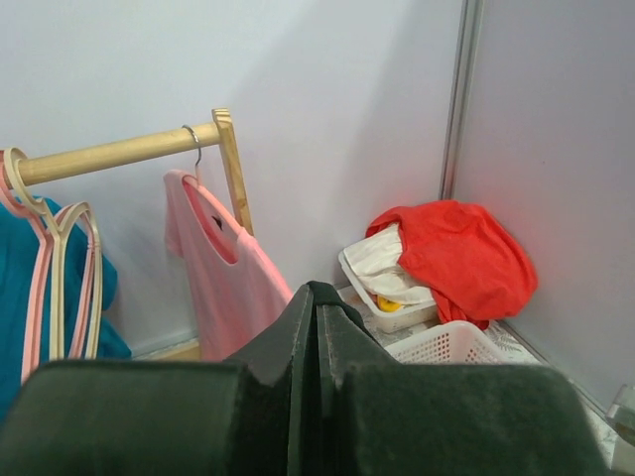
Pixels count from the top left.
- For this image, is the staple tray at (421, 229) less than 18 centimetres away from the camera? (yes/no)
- I can't tell, because I don't see any staple tray.
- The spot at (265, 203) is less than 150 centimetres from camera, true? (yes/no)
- yes
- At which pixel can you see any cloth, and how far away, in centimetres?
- (336, 300), 12 centimetres
